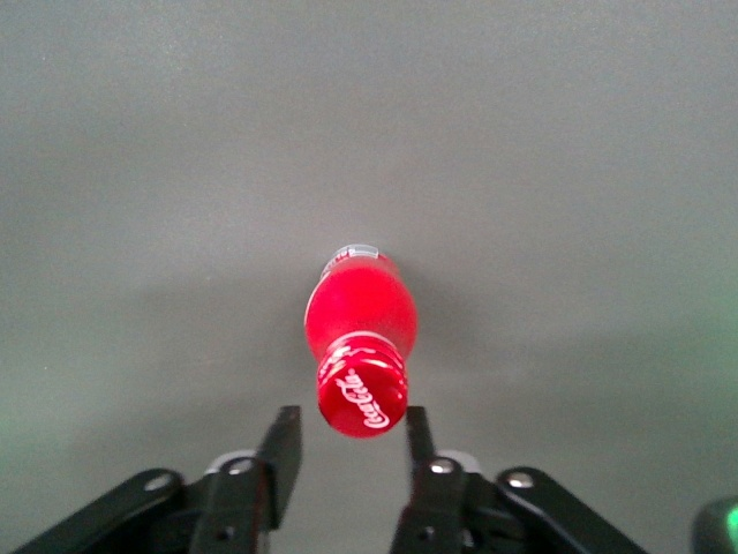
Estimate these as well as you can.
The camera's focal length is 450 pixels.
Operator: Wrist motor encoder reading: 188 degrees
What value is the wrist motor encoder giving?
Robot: The wrist motor encoder reads 188 degrees.
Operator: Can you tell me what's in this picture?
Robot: A red Coca-Cola bottle is on a plain grey surface, with the two black fingers of a gripper reaching in from the bottom edge.
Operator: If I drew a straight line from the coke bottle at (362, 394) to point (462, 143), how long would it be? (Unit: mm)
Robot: 221
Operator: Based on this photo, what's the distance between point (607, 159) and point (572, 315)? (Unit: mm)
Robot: 112
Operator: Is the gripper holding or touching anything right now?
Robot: It doesn't appear to be holding anything, as its fingers are open.
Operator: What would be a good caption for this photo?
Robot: A gripper approaches a red bottle on a grey surface.
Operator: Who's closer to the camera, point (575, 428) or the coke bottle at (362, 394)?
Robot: coke bottle at (362, 394)
